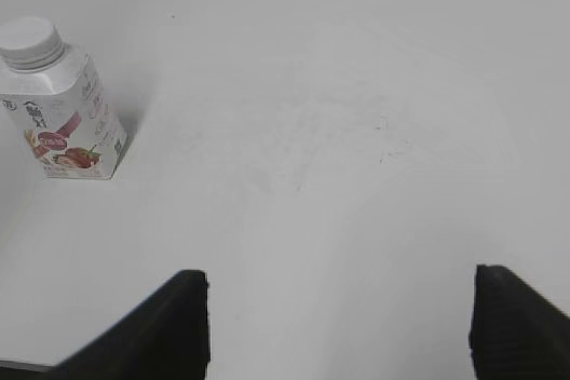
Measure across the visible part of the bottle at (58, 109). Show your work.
True size: about 12.7 cm
Edges: (16, 18), (89, 177)
Size in pixels = sqrt((89 - 16)^2 + (177 - 18)^2) = 175 px
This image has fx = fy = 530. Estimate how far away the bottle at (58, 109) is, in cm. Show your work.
Depth = focal length * true size / size in pixels = 530 * 12.7 / 175 = 38.5 cm
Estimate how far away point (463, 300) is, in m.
0.377
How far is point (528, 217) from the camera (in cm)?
42.1
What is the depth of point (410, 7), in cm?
59.4
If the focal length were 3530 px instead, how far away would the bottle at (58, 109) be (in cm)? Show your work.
Depth = focal length * true size / size in pixels = 3530 * 12.7 / 175 = 256.2 cm
